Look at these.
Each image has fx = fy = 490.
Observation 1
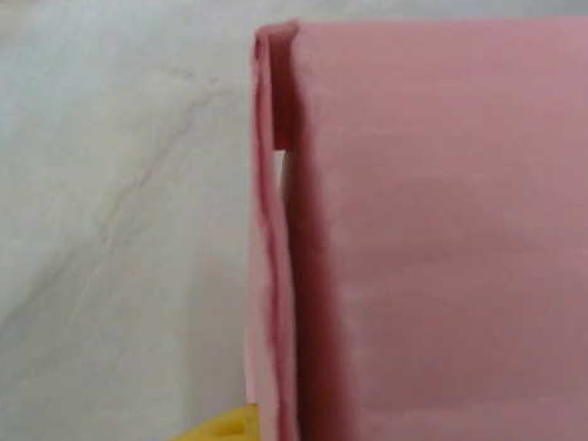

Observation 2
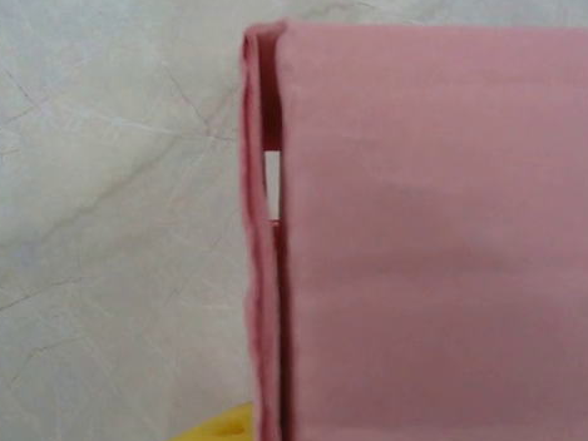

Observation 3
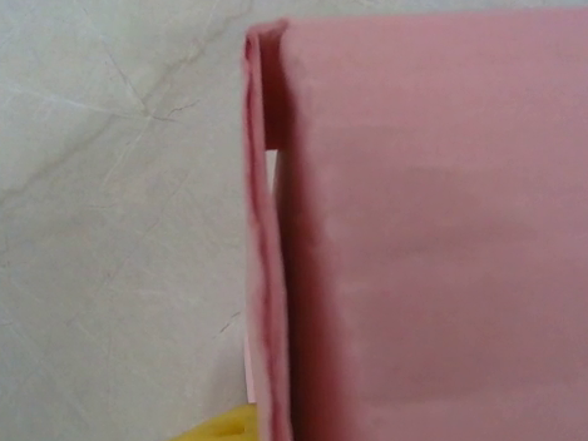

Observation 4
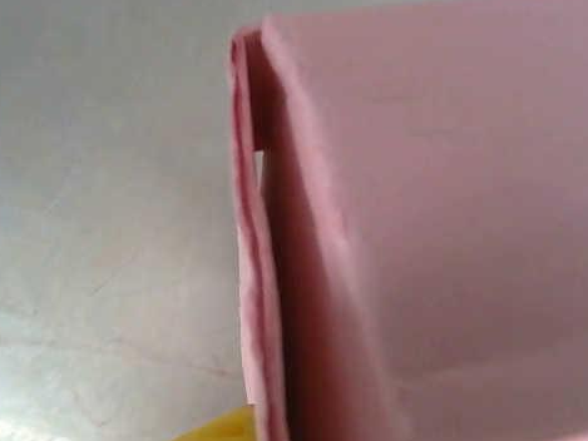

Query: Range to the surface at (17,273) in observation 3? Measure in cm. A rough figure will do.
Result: 13 cm
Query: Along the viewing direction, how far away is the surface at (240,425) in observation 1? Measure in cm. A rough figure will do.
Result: 8 cm
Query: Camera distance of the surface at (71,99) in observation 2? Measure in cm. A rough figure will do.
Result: 15 cm
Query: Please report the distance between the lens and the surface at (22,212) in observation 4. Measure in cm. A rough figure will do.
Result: 11 cm
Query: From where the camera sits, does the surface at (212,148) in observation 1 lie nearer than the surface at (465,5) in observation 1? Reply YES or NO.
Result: YES
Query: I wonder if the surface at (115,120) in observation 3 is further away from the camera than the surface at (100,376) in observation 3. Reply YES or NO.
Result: YES
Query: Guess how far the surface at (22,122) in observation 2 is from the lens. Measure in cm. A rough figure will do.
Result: 15 cm
